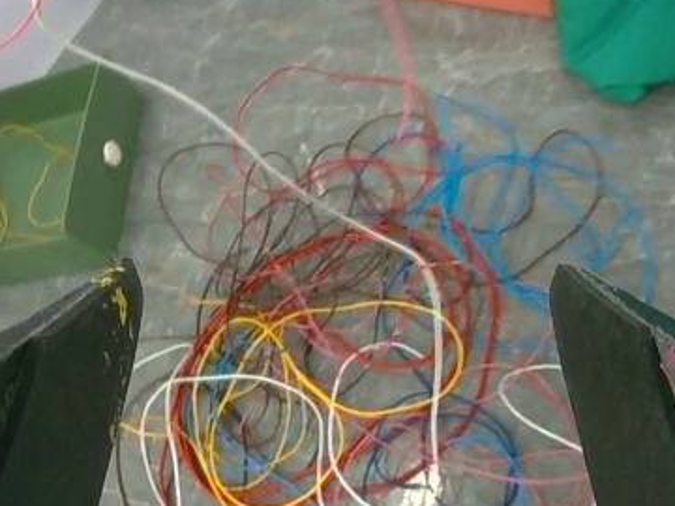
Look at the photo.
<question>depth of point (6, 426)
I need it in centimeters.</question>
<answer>Close to 9.5 cm.</answer>
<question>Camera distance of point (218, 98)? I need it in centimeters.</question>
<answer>That's 66.5 cm.</answer>
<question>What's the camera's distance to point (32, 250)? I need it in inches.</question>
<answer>I'd estimate 23.3 in.</answer>
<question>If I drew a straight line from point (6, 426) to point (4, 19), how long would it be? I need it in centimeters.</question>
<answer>Straight line: 83.1 cm.</answer>
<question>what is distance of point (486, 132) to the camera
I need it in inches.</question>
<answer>Depth: 21.4 in.</answer>
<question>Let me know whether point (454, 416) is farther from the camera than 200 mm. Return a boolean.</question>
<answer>true</answer>
